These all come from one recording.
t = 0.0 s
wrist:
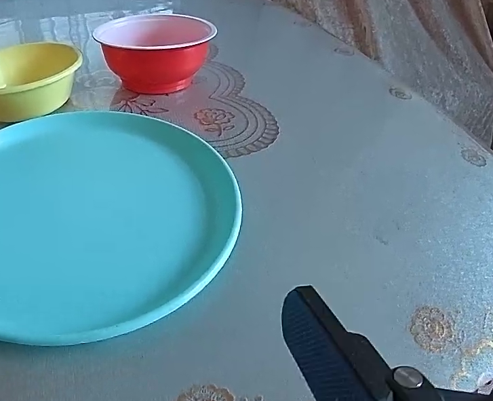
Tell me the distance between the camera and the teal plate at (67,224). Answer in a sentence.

In this image, the depth of the teal plate at (67,224) is roughly 22.6 centimeters.

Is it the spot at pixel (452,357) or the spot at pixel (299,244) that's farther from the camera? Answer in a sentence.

Between the spot at pixel (452,357) and the spot at pixel (299,244), the one lying at greater depth is the spot at pixel (299,244).

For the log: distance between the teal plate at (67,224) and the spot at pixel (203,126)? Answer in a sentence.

The Euclidean distance from the teal plate at (67,224) to the spot at pixel (203,126) measures 14.6 centimeters.

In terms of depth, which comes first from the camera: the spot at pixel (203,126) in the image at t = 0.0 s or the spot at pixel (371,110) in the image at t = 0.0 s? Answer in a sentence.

Checking the spot at pixel (203,126) in the image at t = 0.0 s against the spot at pixel (371,110) in the image at t = 0.0 s, the one with less depth is the spot at pixel (203,126) in the image at t = 0.0 s.

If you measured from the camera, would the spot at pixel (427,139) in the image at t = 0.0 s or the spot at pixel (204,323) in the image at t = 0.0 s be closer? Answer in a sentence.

Of the spot at pixel (427,139) in the image at t = 0.0 s and the spot at pixel (204,323) in the image at t = 0.0 s, the camera is closer to the spot at pixel (204,323) in the image at t = 0.0 s.

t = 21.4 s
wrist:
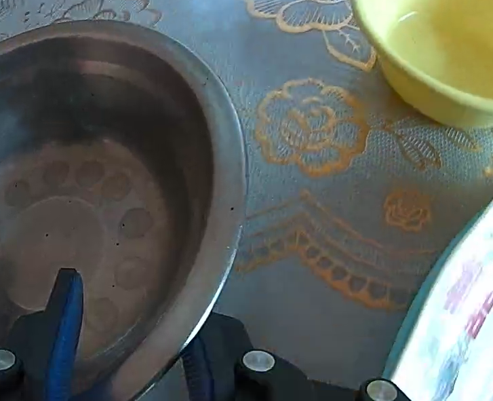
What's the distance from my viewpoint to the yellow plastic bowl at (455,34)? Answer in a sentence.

The yellow plastic bowl at (455,34) sits 21.5 centimeters from the camera.

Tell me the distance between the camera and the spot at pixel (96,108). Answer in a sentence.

The range from the camera to the spot at pixel (96,108) is 17.1 centimeters.

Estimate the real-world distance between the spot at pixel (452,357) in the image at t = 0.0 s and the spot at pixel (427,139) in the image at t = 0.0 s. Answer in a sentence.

A string stretched from the spot at pixel (452,357) in the image at t = 0.0 s to the spot at pixel (427,139) in the image at t = 0.0 s would measure 22.1 centimeters.

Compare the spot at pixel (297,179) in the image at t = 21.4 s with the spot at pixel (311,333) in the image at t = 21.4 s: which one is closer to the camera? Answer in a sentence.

Looking at the spot at pixel (297,179) in the image at t = 21.4 s and the spot at pixel (311,333) in the image at t = 21.4 s, what sits nearer the lens is the spot at pixel (311,333) in the image at t = 21.4 s.

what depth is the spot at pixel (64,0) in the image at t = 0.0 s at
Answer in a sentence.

Relative to the camera, the spot at pixel (64,0) in the image at t = 0.0 s sits at a depth of 66.4 centimeters.

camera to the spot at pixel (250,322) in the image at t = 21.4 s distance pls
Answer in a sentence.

The spot at pixel (250,322) in the image at t = 21.4 s is at a depth of 16.7 centimeters.

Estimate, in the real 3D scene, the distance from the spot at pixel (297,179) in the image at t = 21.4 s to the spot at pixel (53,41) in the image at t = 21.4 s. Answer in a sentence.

The spot at pixel (297,179) in the image at t = 21.4 s and the spot at pixel (53,41) in the image at t = 21.4 s sit about 12.6 centimeters from each other.

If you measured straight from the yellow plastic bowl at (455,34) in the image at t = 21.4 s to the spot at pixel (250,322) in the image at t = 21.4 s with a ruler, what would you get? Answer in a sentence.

The vector from the yellow plastic bowl at (455,34) in the image at t = 21.4 s to the spot at pixel (250,322) in the image at t = 21.4 s has a length of 19.8 centimeters.

